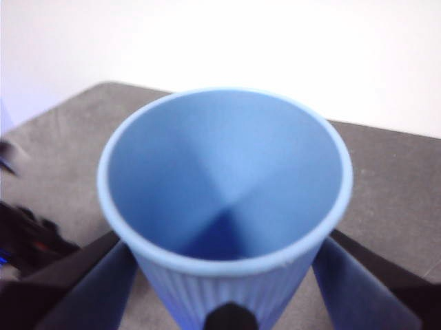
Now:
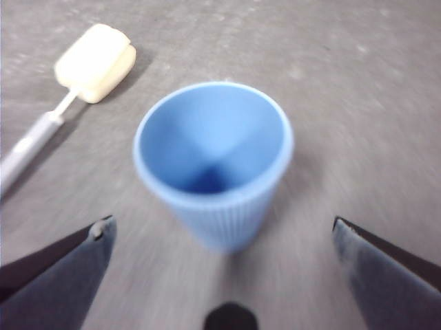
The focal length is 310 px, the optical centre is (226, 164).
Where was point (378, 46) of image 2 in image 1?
[360, 194]
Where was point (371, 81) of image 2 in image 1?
[355, 216]
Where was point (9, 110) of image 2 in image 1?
hidden
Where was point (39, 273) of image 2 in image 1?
on the gripper
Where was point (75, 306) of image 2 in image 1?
on the gripper
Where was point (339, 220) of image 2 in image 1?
on the gripper
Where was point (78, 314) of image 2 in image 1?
on the gripper
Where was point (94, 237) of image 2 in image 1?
on the gripper
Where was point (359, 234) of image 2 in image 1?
on the gripper
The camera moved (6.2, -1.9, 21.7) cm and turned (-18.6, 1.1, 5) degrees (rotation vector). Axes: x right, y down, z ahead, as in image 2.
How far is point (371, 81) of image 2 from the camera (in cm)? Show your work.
Match in image 1: (355, 216)
Lens distortion: small
With the camera's turn undone = (355, 216) rotated by (18.6, -1.1, -5) degrees = (348, 103)
Disparity in x = 348 - 371 = -23 px
Pixels from centre = 348 - 226 = 122 px
Depth = (focal length * move right - pixels from centre * move ahead) / disparity = (310 * 6.2 - 122 * 21.7) / (-23) = (1922 - 2647.4) / (-23) = -725.4 / (-23) = 31.5 cm
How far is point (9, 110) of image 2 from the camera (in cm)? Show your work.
Match in image 1: hidden, so can't triangulate
Depth by eye ~ 33.5 cm
